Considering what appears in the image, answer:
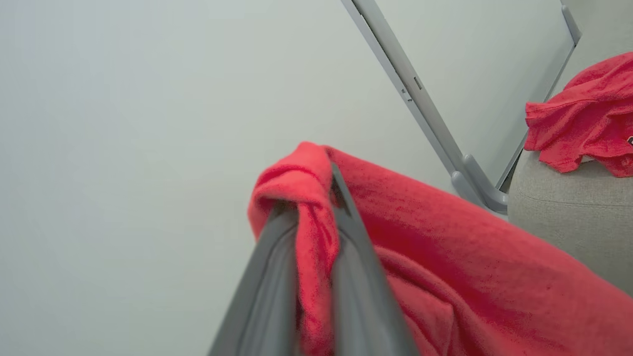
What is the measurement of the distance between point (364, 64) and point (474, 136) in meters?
0.414

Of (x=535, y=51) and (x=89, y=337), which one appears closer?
(x=89, y=337)

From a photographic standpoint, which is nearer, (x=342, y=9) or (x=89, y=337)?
(x=89, y=337)

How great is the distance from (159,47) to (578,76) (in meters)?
0.625

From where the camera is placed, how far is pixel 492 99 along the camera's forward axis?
906mm

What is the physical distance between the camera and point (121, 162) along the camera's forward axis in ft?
1.351

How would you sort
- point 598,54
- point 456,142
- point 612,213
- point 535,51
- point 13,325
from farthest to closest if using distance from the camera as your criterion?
1. point 535,51
2. point 456,142
3. point 598,54
4. point 612,213
5. point 13,325

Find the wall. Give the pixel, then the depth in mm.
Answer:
(471, 30), 859 mm

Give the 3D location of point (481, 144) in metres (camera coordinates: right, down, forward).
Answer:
(0.471, -0.096, 0.874)

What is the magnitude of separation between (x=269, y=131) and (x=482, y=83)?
691mm

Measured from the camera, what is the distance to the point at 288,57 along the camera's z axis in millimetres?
558

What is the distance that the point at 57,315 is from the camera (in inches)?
14.96

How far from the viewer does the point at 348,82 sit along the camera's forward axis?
2.087ft

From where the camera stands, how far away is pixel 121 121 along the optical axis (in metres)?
0.408

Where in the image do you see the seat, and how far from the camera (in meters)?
(609, 226), 0.404 meters

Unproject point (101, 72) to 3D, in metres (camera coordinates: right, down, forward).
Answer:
(-0.295, -0.145, 0.390)

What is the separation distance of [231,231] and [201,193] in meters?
0.080

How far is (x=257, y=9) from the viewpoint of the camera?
0.516 m

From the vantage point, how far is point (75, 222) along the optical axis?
0.386m
